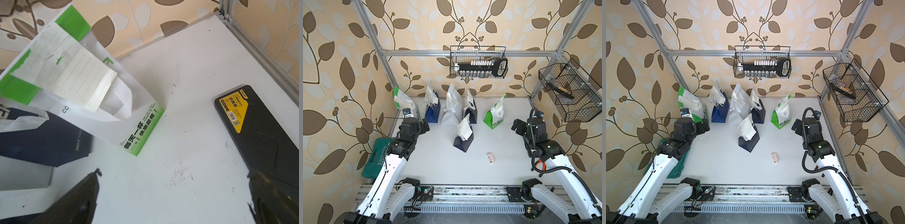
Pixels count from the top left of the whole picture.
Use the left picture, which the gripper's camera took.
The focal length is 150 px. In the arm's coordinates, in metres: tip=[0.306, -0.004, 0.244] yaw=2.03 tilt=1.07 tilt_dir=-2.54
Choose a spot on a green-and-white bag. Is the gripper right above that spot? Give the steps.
Green-and-white bag: pixel (138, 127)
Going straight down, the gripper lands at: (201, 196)
Error right in the image: about -0.117 m
Error up in the image: about 0.117 m
Image right, in the arm's axes = (cos(yaw), sin(yaw)) = (cos(2.03), sin(2.03)) = (-0.443, 0.896)
Image up, in the arm's axes = (-sin(yaw), cos(yaw)) = (-0.896, -0.443)
Move = error right * image right + error up * image up = -0.117 * (-0.443, 0.896) + 0.117 * (-0.896, -0.443) = (-0.053, -0.157) m
Goal = tip + move = (0.306, -0.004) + (-0.053, -0.157) = (0.253, -0.161) m
Distance to move = sqrt((-0.053)^2 + (-0.157)^2) = 0.166 m
Lined up (within 0.02 m)? 0.166 >= 0.02, so no
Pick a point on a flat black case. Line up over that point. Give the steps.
Flat black case: pixel (278, 146)
Going straight down, the gripper lands at: (201, 196)
Error right in the image: about 0.147 m
Error up in the image: about 0.072 m
Image right, in the arm's axes = (cos(yaw), sin(yaw)) = (cos(2.03), sin(2.03)) = (-0.443, 0.896)
Image up, in the arm's axes = (-sin(yaw), cos(yaw)) = (-0.896, -0.443)
Move = error right * image right + error up * image up = 0.147 * (-0.443, 0.896) + 0.072 * (-0.896, -0.443) = (-0.130, 0.100) m
Goal = tip + move = (0.306, -0.004) + (-0.130, 0.100) = (0.176, 0.096) m
Distance to move = sqrt((-0.130)^2 + 0.100^2) = 0.164 m
Lined up already (within 0.02 m)? 0.164 >= 0.02, so no
